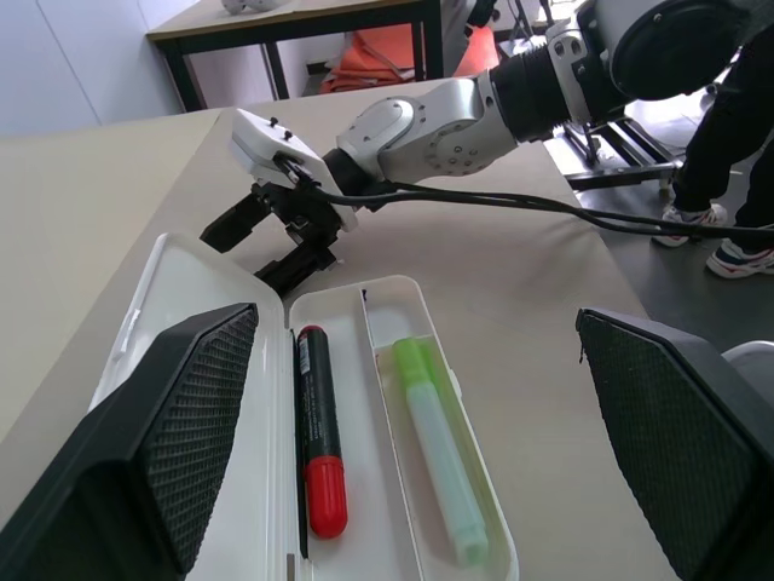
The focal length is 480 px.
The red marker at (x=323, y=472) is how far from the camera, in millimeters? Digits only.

224

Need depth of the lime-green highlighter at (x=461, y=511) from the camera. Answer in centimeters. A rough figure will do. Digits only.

21

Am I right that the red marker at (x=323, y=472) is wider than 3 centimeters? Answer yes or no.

No.

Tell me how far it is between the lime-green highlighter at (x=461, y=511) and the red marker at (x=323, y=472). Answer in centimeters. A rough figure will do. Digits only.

7

